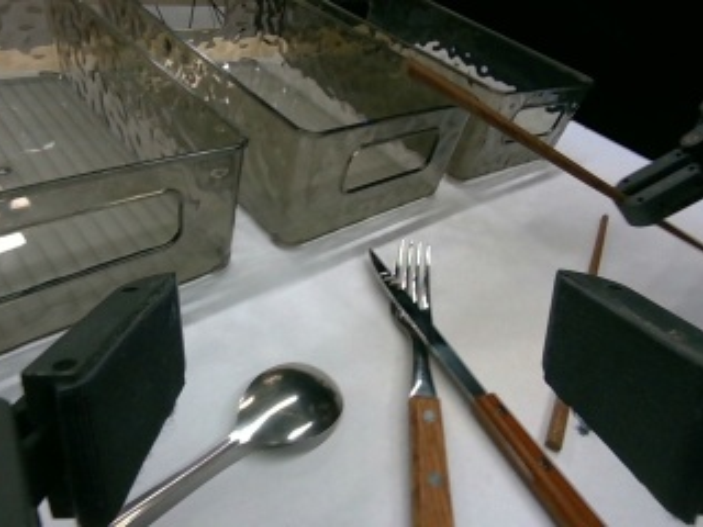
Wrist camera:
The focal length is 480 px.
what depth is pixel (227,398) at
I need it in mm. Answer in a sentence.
From the lens, pixel (227,398) is about 200 mm away.
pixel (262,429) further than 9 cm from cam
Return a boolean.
True
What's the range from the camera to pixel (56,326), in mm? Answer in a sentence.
Pixel (56,326) has a depth from the camera of 197 mm.
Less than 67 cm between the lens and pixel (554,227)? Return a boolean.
True
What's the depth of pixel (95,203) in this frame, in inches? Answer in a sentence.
The z-distance from the camera to pixel (95,203) is 6.9 in.
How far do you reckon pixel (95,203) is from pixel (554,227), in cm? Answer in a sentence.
The actual distance between pixel (95,203) and pixel (554,227) is close to 32.6 cm.
